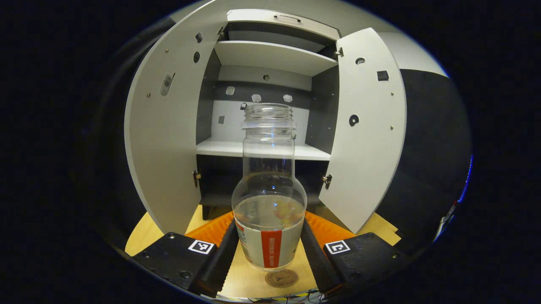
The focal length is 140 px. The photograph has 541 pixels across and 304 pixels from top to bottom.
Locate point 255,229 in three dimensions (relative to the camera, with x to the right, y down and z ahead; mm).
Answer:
(-11, 66, 89)

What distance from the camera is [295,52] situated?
374 mm

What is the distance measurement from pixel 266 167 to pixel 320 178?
0.490 metres

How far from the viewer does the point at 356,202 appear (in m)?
0.307

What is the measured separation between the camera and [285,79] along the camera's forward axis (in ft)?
1.969

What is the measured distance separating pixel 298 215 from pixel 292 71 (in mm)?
738

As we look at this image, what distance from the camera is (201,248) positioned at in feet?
0.197

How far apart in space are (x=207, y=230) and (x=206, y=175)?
0.498 m

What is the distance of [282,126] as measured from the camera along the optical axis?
9.2 cm

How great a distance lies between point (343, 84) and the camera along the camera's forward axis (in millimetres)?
366

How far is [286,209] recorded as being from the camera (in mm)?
93

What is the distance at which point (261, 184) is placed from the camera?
0.314 feet

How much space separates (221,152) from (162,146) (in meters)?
0.200

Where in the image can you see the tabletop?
[146,230]

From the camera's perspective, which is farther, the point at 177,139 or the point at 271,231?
the point at 177,139

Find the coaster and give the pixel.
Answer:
(281, 278)

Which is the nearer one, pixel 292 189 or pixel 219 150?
pixel 292 189

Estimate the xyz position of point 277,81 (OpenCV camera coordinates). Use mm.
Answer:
(44, -423, 598)

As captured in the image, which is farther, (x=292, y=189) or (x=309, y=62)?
(x=309, y=62)

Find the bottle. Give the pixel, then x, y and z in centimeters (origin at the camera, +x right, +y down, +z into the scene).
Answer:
(269, 198), at (0.0, 3.6, 9.3)
